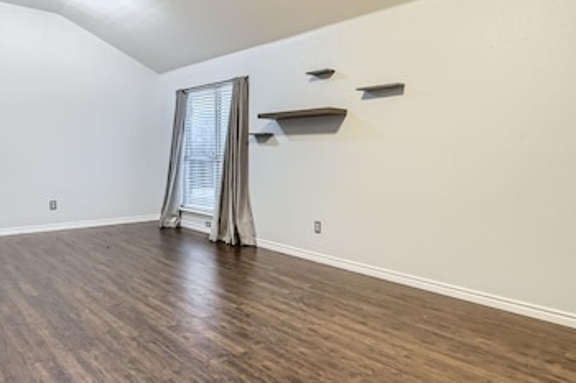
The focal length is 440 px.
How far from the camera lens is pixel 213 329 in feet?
9.20

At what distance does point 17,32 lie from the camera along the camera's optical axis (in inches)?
215

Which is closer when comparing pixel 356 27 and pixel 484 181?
pixel 484 181

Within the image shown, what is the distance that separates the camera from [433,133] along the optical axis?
3.43 metres

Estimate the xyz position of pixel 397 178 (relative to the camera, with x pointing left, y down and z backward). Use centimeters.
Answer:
(-93, -13, -371)

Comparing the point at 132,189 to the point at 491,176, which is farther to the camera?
the point at 132,189

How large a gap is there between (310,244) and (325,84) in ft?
5.36

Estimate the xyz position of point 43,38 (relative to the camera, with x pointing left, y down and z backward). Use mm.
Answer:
(3265, -2071, -5671)

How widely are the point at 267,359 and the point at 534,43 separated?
2.63 m

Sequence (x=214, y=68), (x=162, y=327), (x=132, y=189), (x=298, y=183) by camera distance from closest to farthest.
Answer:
1. (x=162, y=327)
2. (x=298, y=183)
3. (x=214, y=68)
4. (x=132, y=189)

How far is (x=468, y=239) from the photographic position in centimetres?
329

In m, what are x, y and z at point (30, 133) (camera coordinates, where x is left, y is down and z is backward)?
(3.37, -0.79, -5.69)

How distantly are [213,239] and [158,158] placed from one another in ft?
7.25

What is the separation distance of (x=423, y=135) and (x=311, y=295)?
1.55 metres

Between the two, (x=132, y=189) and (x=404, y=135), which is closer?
(x=404, y=135)

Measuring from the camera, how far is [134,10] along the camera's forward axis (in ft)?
16.3

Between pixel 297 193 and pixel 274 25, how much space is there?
1.79 metres

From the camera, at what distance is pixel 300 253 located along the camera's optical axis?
464cm

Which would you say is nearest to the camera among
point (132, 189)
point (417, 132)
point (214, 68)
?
point (417, 132)

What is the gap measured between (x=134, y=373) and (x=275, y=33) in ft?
11.7

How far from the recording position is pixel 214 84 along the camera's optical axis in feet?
18.6

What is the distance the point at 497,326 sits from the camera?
2.87m

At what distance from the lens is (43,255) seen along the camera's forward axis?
4.58 metres
